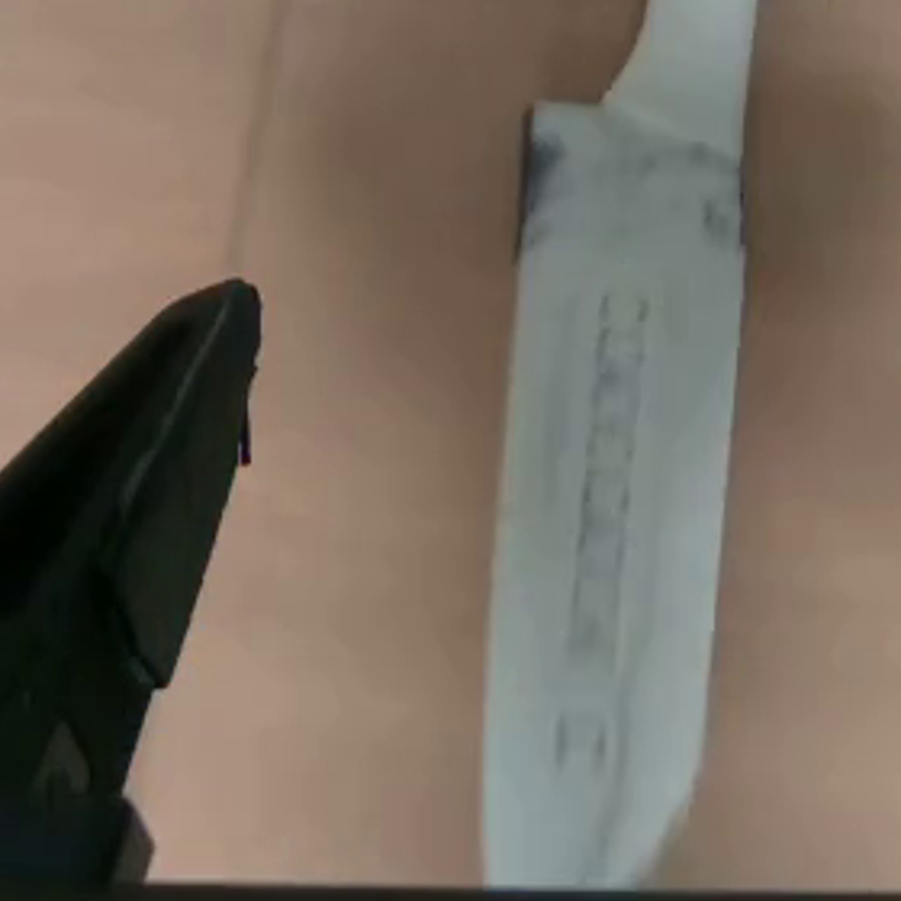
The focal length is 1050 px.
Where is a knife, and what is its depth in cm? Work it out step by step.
Pixel: (635, 400)
Edges: (517, 310), (738, 331)
Size in pixels = √((738 − 517)² + (331 − 310)²) = 222 px
Actual size ≈ 4.2 cm
Distance = focal length × actual size ÷ size in pixels = 1050 × 4.2 ÷ 222 = 19.9 cm
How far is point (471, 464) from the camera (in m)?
0.205
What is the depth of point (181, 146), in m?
0.217
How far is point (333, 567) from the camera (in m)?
0.201
